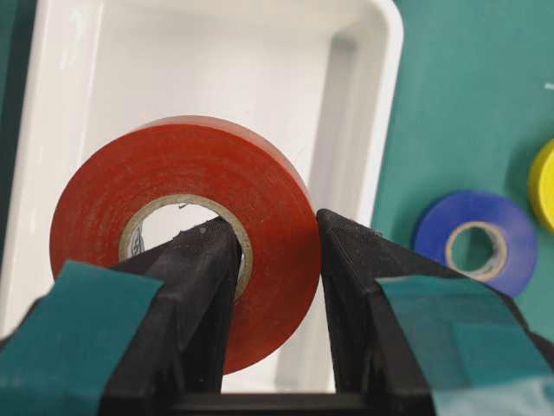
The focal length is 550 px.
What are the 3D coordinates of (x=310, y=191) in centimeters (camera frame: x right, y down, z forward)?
(2.8, -0.8, 37.2)

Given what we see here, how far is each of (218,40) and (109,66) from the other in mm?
76

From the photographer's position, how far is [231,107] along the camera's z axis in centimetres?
37.0

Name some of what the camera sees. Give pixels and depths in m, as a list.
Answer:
- tape (174,165): 0.139 m
- white case (363,104): 0.350 m

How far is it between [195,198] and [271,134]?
23.4cm

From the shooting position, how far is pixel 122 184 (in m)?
0.141

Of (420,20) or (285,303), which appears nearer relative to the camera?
(285,303)

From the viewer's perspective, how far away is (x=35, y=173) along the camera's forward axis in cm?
34.6

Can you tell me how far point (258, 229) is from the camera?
0.144m

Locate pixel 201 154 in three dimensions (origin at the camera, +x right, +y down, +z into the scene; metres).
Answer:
(-0.017, -0.012, 0.137)

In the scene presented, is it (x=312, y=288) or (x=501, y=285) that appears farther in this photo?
(x=501, y=285)

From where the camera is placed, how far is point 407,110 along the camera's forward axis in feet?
1.186

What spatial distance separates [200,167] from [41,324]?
0.232 feet

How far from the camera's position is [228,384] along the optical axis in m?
0.385

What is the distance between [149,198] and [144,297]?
2.52 inches

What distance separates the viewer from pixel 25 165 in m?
0.338

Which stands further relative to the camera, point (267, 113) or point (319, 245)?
point (267, 113)

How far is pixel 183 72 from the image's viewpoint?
14.59 inches
